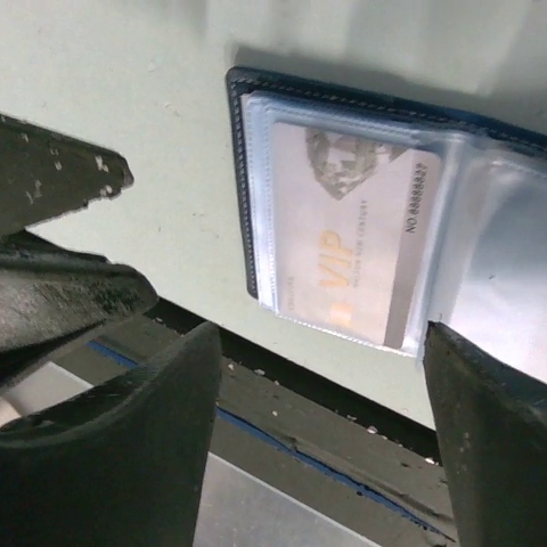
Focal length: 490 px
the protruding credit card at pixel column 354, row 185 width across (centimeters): 5.5
